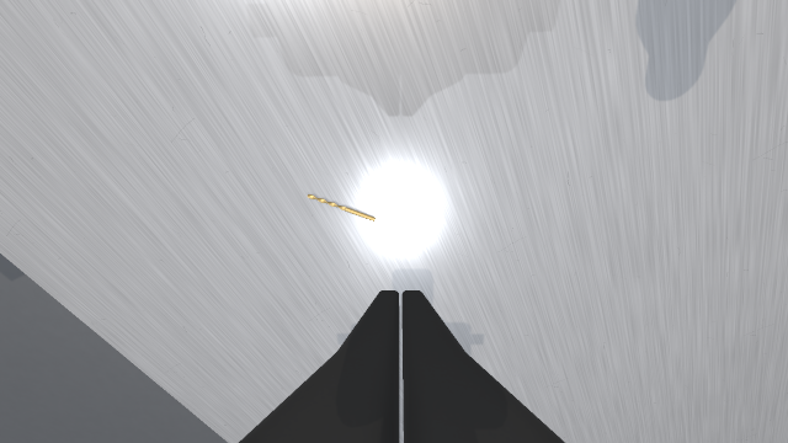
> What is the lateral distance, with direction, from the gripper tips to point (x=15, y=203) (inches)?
Left by 11.5 inches.
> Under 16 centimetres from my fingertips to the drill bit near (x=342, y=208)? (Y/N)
Y.
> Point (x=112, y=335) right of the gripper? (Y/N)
N.
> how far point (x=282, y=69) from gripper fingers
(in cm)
16.1 centimetres.
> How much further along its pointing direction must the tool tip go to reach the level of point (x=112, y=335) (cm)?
11.9 centimetres.
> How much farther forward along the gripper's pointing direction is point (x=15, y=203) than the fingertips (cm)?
12.0 centimetres.
